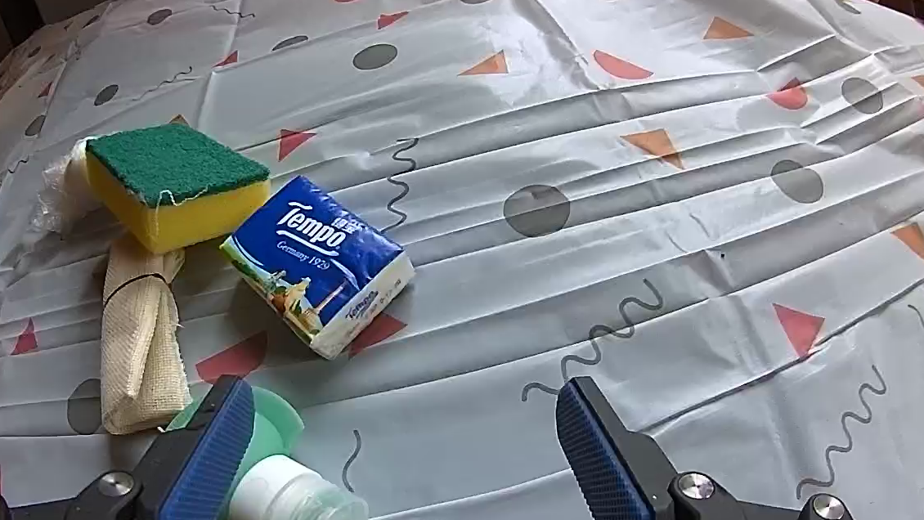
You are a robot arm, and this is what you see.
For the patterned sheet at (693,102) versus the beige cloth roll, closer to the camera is the beige cloth roll.
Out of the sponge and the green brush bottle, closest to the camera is the green brush bottle.
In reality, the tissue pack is 2.0 inches wide.
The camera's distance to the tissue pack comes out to 7.8 inches.
